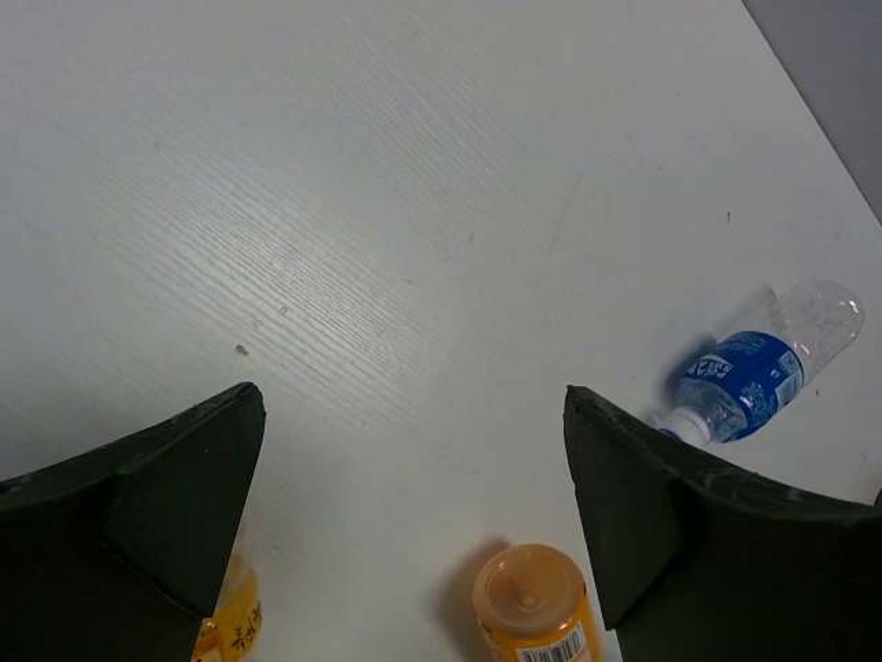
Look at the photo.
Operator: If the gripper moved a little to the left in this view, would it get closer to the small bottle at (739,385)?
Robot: no
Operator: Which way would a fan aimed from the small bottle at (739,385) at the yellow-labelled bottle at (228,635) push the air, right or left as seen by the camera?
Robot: left
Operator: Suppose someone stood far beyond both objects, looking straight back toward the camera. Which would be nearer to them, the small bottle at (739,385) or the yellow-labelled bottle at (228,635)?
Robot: the small bottle
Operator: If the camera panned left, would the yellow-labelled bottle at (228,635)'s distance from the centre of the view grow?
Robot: no
